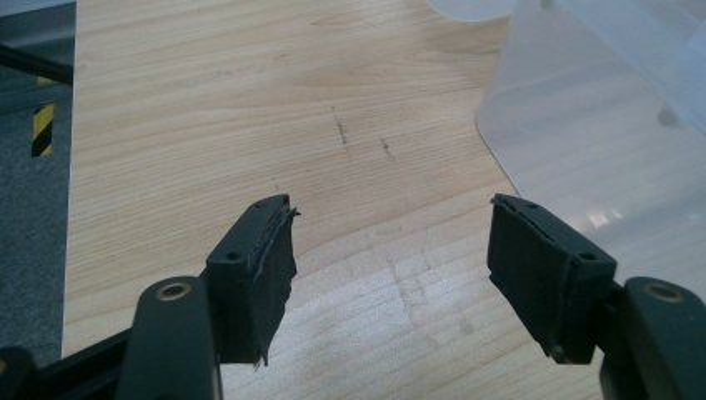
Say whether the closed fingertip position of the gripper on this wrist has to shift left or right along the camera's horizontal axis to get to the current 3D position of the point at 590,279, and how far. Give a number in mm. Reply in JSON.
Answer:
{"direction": "right", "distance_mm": 35}

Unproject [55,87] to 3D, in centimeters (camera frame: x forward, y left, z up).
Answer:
(104.5, 86.8, 32.5)

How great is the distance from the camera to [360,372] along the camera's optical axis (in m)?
0.148

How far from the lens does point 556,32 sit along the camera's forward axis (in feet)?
0.434

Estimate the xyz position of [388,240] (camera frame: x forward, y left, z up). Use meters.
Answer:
(0.176, -0.017, -0.020)

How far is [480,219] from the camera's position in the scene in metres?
0.181

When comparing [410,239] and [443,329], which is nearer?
[443,329]

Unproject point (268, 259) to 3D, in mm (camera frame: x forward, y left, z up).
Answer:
(81, 19, -13)

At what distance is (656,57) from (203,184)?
192 millimetres

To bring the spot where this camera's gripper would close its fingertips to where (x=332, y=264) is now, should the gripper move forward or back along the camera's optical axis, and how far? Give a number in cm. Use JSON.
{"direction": "forward", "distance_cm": 5.7}

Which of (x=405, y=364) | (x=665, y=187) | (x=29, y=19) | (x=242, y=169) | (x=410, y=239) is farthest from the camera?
(x=29, y=19)

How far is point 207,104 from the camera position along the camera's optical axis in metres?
0.221

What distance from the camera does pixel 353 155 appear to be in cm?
20.1

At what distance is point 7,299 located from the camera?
0.763 meters

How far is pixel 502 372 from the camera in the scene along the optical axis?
147mm

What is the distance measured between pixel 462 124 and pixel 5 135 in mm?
1264

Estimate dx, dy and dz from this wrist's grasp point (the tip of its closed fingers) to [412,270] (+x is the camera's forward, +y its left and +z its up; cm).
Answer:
(5.5, -1.8, -2.6)

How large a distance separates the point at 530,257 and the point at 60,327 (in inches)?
37.36

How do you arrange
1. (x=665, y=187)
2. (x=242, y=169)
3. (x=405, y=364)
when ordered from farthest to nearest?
1. (x=242, y=169)
2. (x=405, y=364)
3. (x=665, y=187)

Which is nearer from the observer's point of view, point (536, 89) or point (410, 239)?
point (536, 89)

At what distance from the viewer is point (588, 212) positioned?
151 mm

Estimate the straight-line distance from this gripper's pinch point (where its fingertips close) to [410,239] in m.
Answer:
0.067

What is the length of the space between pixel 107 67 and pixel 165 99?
0.177 ft

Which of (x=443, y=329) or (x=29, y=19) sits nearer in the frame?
(x=443, y=329)

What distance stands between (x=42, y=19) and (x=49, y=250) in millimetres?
803

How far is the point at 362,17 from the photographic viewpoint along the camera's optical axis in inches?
10.21

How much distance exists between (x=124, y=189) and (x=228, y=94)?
8.2 cm
